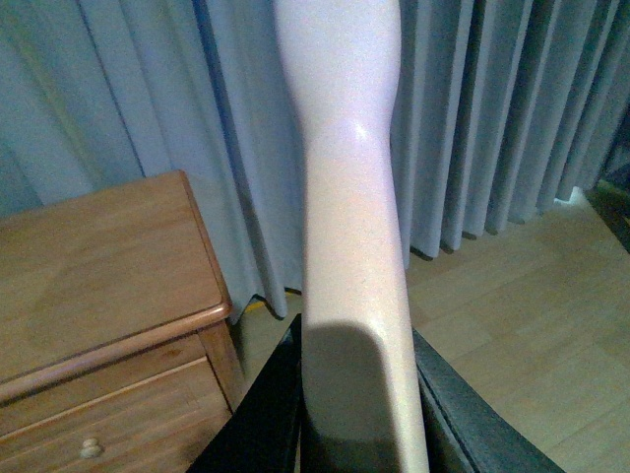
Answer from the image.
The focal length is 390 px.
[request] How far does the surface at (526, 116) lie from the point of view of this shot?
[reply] That's 102.2 centimetres.
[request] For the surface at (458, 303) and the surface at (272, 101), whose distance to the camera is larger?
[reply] The surface at (458, 303), I'd say.
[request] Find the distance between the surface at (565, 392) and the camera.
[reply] Maybe 87.1 centimetres.
